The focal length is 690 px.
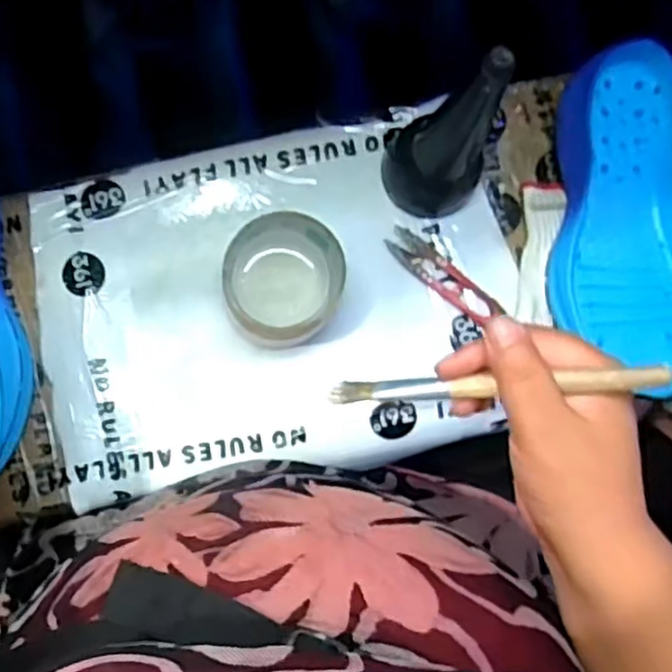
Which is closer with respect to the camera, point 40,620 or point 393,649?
point 393,649

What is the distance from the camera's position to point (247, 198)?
0.53m

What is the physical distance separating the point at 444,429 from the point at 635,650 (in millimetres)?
208

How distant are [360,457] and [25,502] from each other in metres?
0.25

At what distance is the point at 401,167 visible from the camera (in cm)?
54.5

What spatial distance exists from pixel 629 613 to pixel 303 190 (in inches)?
13.97

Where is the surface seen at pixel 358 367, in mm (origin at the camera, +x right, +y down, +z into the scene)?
(14, 25, 515)

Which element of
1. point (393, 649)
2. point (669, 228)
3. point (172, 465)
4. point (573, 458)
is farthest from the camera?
point (669, 228)

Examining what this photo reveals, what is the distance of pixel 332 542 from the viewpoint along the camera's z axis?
34.0cm

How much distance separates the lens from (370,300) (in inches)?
20.91

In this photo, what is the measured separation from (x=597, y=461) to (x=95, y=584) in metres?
0.25

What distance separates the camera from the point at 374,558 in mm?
338

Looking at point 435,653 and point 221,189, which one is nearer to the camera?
point 435,653

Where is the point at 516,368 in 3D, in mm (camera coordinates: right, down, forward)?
(77, 17, 327)

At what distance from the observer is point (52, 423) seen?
0.48m

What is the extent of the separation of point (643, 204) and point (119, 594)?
17.63 inches

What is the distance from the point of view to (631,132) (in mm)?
564

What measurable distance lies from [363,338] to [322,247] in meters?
0.07

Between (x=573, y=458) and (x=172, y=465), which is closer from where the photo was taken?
(x=573, y=458)

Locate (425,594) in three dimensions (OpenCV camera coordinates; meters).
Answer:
(0.042, 0.124, 0.327)

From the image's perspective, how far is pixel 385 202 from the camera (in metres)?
0.55

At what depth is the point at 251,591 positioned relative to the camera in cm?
31.2

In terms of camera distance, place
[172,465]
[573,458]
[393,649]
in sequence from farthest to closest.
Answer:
1. [172,465]
2. [573,458]
3. [393,649]
